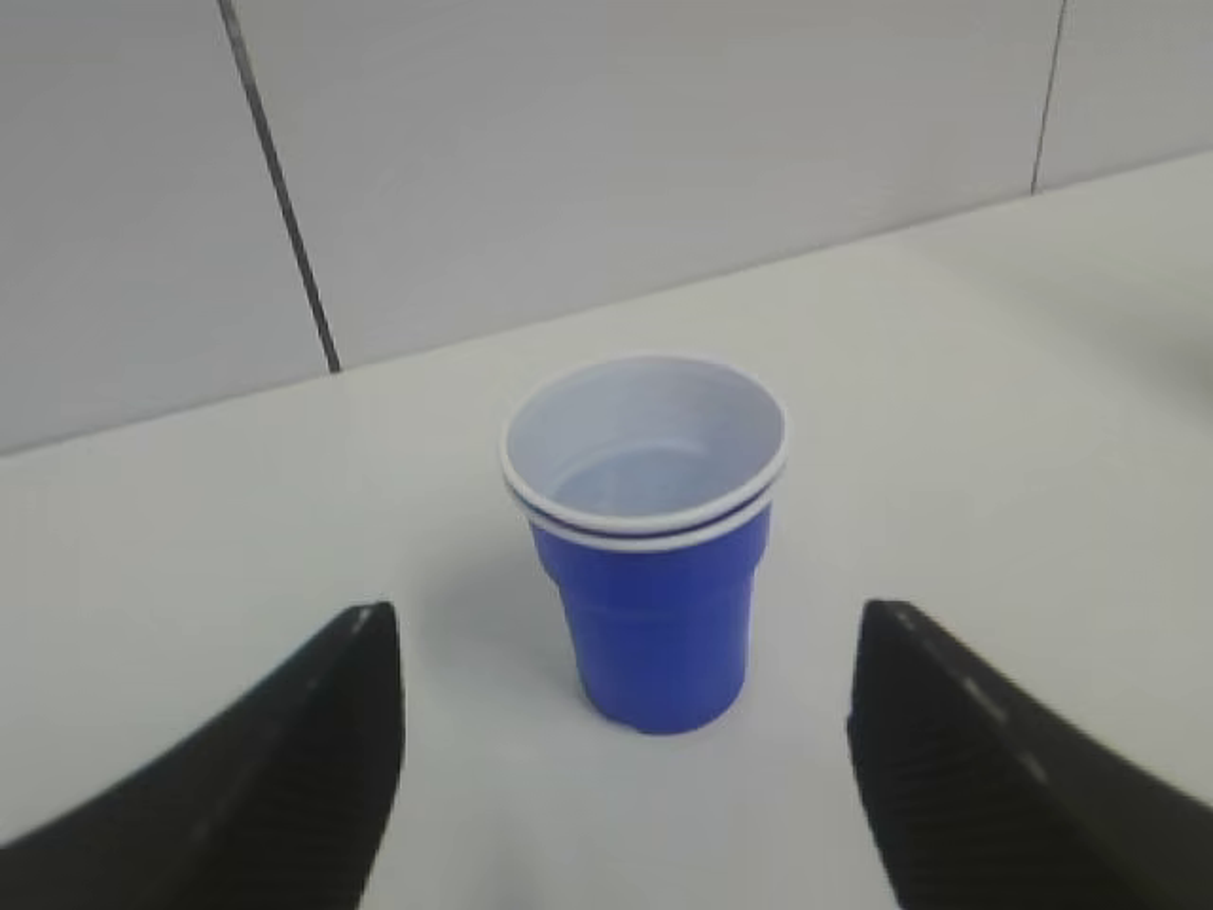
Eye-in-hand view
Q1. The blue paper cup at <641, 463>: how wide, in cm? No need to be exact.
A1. I'd estimate 6 cm.

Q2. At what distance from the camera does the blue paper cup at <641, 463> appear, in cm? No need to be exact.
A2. Looks like 27 cm.

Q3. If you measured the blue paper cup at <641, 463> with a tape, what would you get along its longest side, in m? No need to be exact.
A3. That's around 0.10 m.

